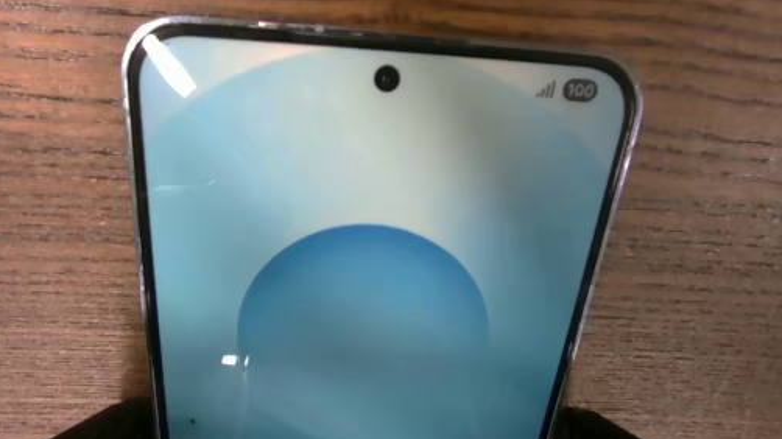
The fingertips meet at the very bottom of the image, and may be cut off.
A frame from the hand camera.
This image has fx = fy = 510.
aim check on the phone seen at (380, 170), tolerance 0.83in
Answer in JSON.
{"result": false}
